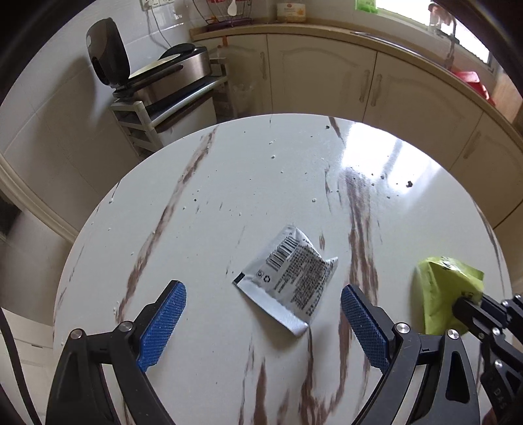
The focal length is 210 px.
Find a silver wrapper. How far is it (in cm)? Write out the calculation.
Pixel: (291, 281)
Endpoints: (260, 253), (320, 299)
Size in pixels = sqrt((320 - 260)^2 + (299 - 253)^2) = 76 px
Physical size: about 4.8 cm
Depth = focal length * physical size / size in pixels = 210 * 4.8 / 76 = 13.3 cm
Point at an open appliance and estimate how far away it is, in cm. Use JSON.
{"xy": [163, 75], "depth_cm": 44.4}
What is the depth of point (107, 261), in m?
0.141
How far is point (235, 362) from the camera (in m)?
0.102
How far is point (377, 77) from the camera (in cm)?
45.5
